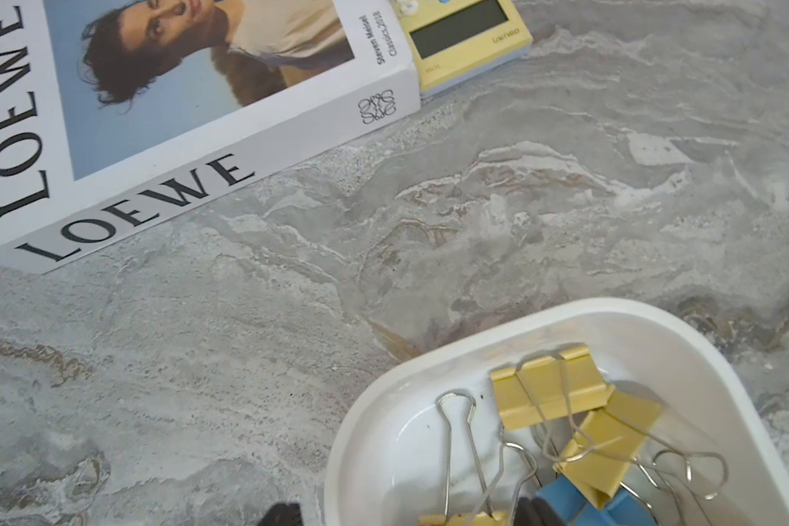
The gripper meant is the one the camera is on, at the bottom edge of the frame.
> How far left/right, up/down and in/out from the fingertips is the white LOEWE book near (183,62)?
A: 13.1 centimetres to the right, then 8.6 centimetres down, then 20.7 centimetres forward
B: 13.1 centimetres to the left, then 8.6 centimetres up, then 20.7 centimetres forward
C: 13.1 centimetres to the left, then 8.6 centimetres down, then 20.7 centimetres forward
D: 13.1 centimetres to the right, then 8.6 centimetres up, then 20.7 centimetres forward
B
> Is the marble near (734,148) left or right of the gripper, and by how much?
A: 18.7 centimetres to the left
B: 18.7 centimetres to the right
B
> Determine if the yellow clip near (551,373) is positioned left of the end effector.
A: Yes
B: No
B
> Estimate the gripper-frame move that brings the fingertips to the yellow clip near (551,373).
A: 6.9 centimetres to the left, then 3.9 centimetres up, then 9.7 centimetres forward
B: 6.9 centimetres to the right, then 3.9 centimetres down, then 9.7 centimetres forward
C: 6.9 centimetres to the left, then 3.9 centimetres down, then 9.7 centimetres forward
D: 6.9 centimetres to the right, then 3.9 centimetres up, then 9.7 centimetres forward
B
